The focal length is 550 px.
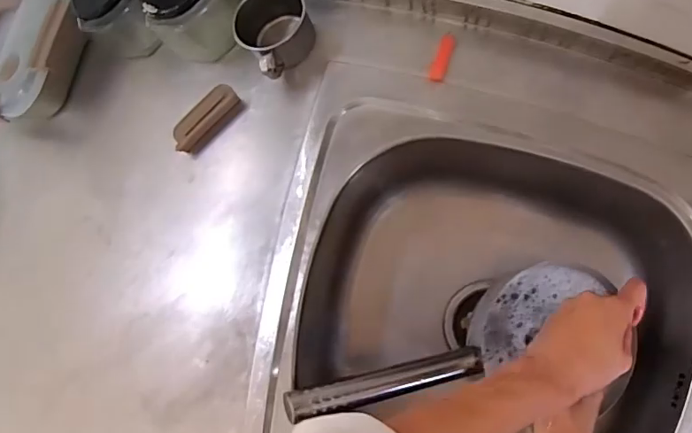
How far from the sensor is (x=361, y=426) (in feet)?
0.94

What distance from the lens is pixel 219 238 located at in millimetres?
529

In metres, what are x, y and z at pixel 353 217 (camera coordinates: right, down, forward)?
(0.008, 0.001, 0.628)

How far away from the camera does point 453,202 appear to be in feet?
2.18

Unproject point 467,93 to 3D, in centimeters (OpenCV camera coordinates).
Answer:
(11.1, -12.2, 51.5)

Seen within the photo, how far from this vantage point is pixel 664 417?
463 millimetres

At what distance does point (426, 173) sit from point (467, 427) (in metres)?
0.39

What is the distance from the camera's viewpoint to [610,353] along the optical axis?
0.37 m

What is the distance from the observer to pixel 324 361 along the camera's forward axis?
0.62 metres

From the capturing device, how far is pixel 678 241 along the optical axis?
0.49 m

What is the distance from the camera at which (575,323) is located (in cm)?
37.7

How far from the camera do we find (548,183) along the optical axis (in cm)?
64.1

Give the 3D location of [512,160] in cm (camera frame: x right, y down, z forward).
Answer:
(20.0, -7.2, 64.8)
